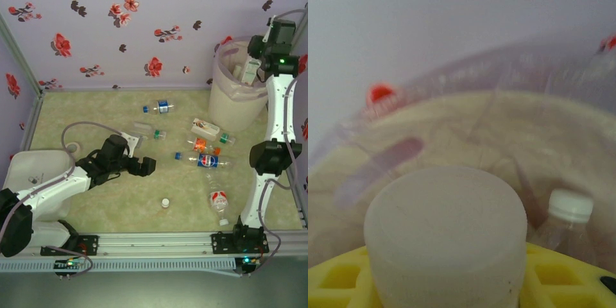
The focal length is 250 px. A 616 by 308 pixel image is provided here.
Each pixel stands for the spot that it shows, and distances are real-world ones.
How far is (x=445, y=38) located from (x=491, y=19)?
42 mm

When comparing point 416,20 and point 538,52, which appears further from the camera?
point 538,52

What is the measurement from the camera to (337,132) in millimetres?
176

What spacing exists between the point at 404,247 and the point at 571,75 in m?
0.147

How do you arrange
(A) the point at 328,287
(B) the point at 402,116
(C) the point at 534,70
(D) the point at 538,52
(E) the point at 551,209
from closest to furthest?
1. (A) the point at 328,287
2. (C) the point at 534,70
3. (B) the point at 402,116
4. (E) the point at 551,209
5. (D) the point at 538,52

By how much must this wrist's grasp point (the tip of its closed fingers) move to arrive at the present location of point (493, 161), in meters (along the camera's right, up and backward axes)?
(0.033, 0.030, -0.145)

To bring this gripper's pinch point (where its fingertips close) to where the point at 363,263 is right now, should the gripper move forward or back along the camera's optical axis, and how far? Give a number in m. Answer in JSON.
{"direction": "back", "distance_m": 0.023}

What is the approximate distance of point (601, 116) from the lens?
151mm

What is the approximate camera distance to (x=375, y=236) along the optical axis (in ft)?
0.194

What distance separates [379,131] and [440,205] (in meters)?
0.137

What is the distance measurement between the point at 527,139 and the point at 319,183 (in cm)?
16.0

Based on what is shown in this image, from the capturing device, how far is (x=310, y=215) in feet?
0.556

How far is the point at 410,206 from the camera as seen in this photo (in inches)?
2.59

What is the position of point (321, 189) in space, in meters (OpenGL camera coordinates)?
(-0.101, -0.026, -0.173)

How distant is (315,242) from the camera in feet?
0.582

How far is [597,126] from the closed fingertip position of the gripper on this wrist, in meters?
0.121

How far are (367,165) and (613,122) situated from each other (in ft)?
0.569

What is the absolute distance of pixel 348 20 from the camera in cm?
18.8

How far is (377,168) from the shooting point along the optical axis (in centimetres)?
20.8

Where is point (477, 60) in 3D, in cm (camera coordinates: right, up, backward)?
(1.5, 9.1, -24.5)

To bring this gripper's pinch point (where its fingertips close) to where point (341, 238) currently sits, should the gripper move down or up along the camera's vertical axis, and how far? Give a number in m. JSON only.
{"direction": "down", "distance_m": 0.034}

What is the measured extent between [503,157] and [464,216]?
17.2 centimetres

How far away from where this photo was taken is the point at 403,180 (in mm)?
74

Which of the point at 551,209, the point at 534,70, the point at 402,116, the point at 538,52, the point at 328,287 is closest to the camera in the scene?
the point at 328,287

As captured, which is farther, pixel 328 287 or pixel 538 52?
pixel 538 52

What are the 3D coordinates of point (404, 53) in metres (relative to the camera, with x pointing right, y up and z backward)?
(-0.051, 0.090, -0.221)

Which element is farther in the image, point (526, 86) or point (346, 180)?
point (346, 180)
